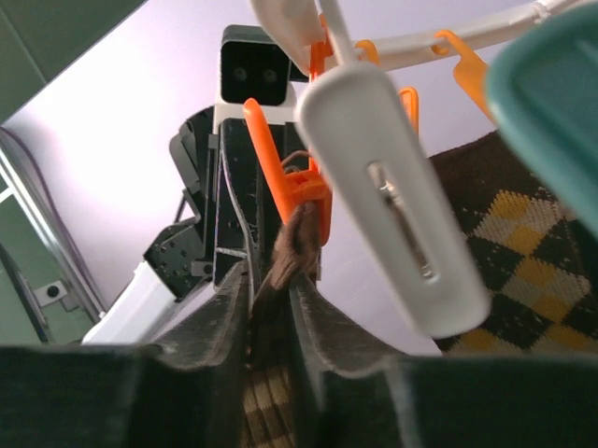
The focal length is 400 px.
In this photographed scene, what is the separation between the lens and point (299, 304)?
0.333ft

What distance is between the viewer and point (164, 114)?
0.708 meters

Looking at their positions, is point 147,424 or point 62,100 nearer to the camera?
point 147,424

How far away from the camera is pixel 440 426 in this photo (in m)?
0.031

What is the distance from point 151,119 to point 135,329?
1.421ft

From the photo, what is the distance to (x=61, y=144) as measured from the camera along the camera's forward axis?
0.746 metres

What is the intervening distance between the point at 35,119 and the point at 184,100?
0.316 meters

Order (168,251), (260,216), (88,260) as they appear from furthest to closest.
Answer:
(88,260)
(168,251)
(260,216)

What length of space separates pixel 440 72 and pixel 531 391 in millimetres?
696

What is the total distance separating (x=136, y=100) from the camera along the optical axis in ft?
2.330

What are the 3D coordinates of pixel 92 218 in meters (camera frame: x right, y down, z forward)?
(-0.404, -0.010, 0.761)

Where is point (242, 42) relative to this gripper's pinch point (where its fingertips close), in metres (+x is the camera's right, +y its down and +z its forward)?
(-0.022, -0.124, 0.086)

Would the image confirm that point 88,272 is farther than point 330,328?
Yes

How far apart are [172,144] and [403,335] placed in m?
0.548

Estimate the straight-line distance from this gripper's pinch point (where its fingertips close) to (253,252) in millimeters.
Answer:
42

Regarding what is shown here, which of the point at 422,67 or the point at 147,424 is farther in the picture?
the point at 422,67

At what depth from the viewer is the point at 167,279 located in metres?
0.368

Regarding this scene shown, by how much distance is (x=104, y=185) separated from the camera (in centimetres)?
74.5

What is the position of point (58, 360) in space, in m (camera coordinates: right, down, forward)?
(-0.020, 0.011, 0.032)

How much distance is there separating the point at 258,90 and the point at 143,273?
218mm

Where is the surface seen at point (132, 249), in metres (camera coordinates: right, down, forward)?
(-0.323, 0.050, 0.757)

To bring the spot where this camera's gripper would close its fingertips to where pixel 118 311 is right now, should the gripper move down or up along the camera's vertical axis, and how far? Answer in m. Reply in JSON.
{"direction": "down", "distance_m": 0.076}

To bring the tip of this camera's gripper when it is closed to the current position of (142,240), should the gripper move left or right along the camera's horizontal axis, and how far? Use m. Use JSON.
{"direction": "left", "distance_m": 0.288}

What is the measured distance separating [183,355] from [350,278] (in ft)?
2.183

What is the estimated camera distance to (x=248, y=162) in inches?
8.85

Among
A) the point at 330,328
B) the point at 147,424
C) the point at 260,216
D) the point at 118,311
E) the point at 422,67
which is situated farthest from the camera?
the point at 422,67

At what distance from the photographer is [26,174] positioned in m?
0.754
